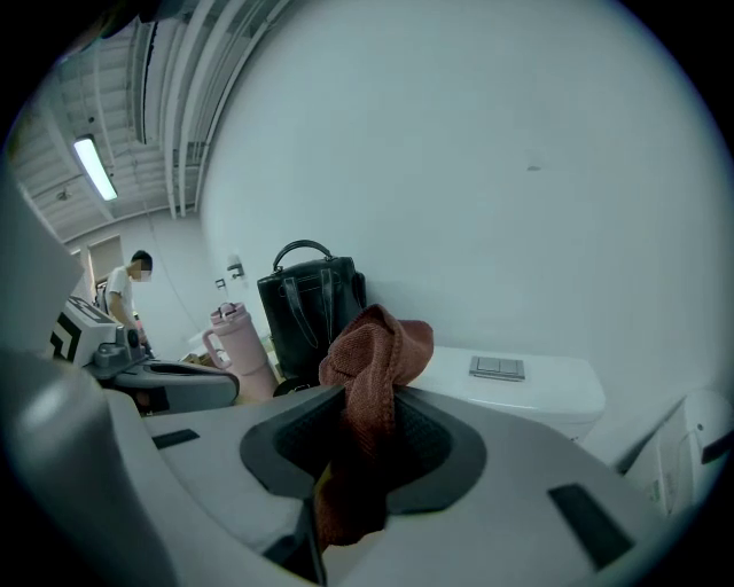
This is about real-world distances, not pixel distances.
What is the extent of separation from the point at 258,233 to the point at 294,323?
0.814m

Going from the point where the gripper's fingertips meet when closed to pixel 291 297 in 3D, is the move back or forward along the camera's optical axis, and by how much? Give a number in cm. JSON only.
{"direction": "forward", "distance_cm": 23.8}

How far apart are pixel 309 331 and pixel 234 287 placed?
177.5 centimetres

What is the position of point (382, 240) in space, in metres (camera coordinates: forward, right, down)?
(0.451, 0.043, -0.151)

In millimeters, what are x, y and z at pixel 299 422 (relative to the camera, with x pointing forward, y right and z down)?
(61, -28, 54)

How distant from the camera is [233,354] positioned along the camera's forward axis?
33.6 cm

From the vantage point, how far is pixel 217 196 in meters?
1.346

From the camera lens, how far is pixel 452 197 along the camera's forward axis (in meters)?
0.315

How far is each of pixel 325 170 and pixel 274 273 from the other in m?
0.379

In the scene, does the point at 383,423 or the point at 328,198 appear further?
the point at 328,198

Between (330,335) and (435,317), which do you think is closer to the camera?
(330,335)

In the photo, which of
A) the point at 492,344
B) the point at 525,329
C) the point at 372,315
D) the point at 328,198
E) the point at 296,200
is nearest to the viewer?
the point at 372,315

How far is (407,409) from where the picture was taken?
0.075 meters

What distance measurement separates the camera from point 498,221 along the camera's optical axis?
0.276m

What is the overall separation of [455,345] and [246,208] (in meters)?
1.334

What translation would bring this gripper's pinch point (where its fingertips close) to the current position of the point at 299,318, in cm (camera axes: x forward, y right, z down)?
(23.9, -13.2, -0.7)

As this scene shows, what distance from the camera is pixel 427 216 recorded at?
362 millimetres

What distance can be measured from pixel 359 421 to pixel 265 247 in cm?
102.1

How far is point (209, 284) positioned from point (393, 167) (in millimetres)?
3076

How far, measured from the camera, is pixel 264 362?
38.5cm

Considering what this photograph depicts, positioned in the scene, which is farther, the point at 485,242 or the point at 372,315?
the point at 485,242

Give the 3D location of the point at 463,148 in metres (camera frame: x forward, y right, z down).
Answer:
(0.263, 0.200, -0.304)

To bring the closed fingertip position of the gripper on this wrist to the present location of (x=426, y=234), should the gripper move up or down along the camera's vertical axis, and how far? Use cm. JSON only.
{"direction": "up", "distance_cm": 19.7}

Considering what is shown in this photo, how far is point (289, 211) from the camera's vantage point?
0.650 metres

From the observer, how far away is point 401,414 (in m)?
0.079

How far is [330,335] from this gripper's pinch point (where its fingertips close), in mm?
279

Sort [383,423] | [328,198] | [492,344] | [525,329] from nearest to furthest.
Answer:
[383,423], [525,329], [492,344], [328,198]
